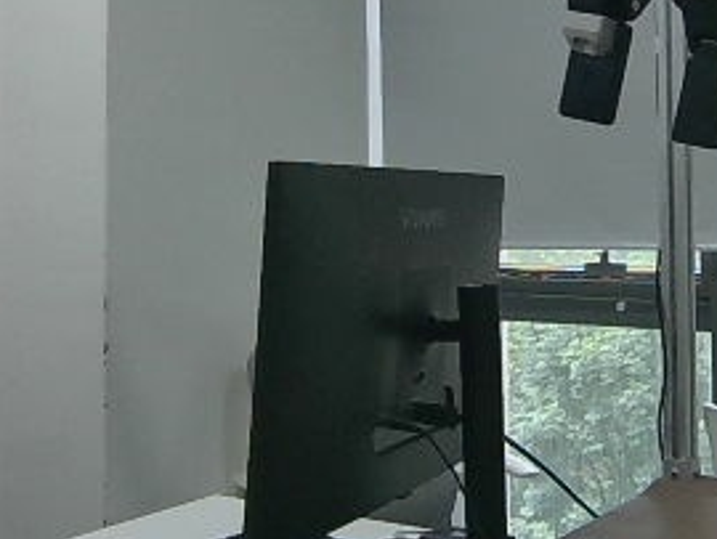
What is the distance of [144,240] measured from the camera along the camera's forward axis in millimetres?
2398

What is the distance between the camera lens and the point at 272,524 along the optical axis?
3.337 ft

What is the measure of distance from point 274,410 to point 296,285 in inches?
3.94

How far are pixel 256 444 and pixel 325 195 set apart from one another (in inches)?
8.29

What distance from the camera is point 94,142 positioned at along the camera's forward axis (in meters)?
2.325

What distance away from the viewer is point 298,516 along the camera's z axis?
3.450 feet

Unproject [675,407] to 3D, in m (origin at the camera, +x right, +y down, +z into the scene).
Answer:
(0.351, 0.154, 1.353)

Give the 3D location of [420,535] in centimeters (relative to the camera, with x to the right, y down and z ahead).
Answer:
(7.4, 30.7, 146.3)

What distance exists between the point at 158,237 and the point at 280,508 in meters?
1.454

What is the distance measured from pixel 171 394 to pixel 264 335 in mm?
1524

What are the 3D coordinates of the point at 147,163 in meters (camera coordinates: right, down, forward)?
(-0.398, -0.204, 2.397)

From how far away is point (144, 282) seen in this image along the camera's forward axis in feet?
7.882

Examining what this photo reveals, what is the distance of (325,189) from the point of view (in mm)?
1042

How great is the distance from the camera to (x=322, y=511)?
3.546ft

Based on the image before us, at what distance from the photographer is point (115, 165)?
2.329 metres

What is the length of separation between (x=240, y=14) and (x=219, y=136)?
0.267 metres

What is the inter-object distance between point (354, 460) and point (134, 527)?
1.932ft

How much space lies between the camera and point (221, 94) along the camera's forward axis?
2.553 m
